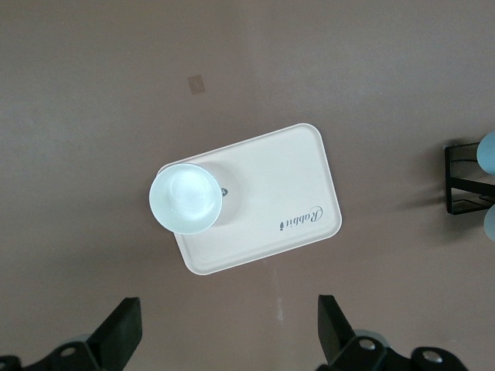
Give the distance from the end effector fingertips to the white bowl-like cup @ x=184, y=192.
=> 38.3 centimeters.
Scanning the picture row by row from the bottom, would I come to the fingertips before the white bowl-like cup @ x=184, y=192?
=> Yes.
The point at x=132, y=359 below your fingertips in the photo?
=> Yes.
